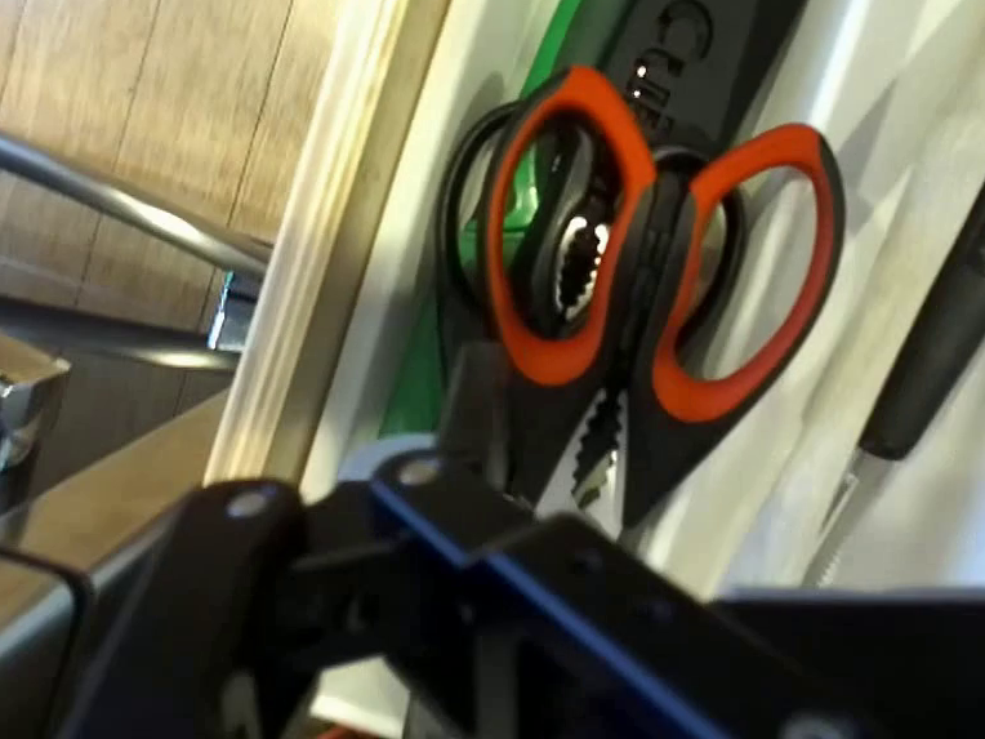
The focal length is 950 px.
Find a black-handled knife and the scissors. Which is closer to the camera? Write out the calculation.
Black-handled knife: pixel (970, 288), depth ≈ 26.2 cm
Scissors: pixel (566, 359), depth ≈ 22.3 cm
Compare the depths: 22.3 < 26.2
Answer: scissors
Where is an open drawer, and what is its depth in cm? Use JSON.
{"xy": [373, 134], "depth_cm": 21.6}
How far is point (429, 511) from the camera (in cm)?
10.8
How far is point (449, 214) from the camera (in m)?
0.250
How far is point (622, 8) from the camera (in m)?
0.270
